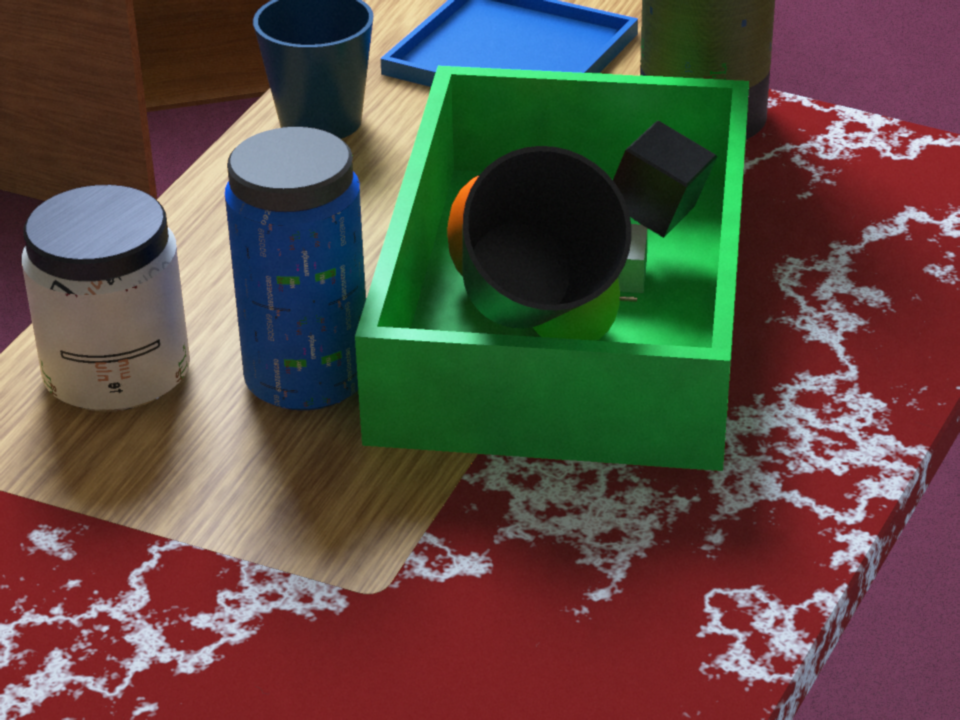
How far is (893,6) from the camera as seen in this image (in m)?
3.093

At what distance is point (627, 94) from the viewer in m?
1.376

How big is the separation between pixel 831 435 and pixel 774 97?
0.378 metres

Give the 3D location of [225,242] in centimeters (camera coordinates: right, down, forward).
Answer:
(-16.1, -7.5, 136.7)

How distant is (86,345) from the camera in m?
1.193

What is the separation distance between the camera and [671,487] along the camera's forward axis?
116.6cm

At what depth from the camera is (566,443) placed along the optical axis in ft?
3.868

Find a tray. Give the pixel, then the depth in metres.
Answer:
(510, 38), 1.572 metres

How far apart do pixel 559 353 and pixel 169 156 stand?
172.9 centimetres

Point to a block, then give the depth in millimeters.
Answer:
(662, 177), 1278 millimeters

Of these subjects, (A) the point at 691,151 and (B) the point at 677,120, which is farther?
(B) the point at 677,120

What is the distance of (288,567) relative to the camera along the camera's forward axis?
1119mm

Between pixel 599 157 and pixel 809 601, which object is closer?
pixel 809 601

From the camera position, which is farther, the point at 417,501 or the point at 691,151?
the point at 691,151

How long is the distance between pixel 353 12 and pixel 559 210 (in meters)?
0.331

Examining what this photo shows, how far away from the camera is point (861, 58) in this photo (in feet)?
9.749

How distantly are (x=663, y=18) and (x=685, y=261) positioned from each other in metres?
0.178

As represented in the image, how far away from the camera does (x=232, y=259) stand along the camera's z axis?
3.893ft

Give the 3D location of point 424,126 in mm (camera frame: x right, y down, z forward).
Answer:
(-34, -144, 1331)
